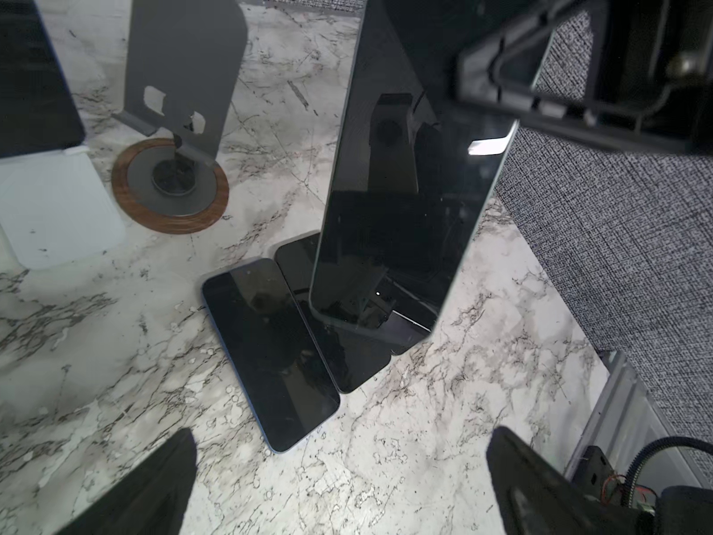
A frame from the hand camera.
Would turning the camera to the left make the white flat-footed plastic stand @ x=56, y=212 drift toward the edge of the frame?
no
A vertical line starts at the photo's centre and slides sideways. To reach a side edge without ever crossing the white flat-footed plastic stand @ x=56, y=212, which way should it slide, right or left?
right
